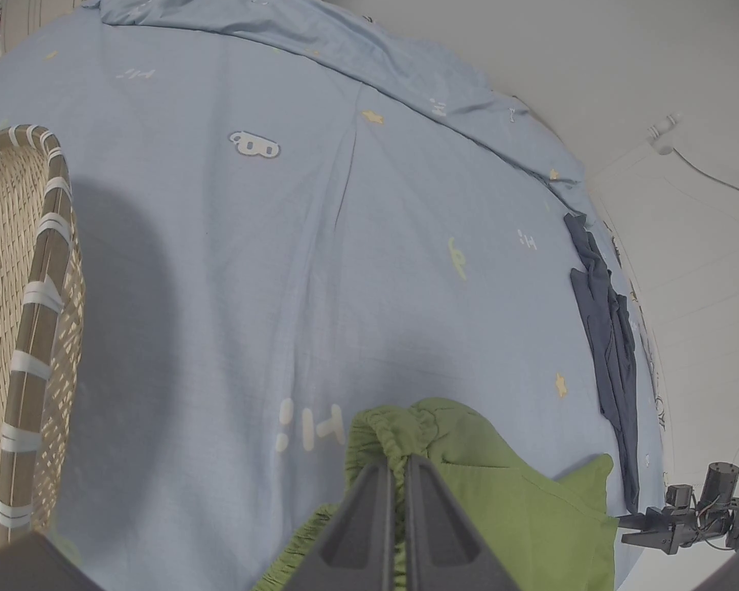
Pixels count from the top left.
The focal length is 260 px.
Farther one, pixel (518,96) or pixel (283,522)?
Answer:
pixel (518,96)
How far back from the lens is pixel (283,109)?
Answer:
0.274 metres
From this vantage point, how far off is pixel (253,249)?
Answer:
0.190 metres
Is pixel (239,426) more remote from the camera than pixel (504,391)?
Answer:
no
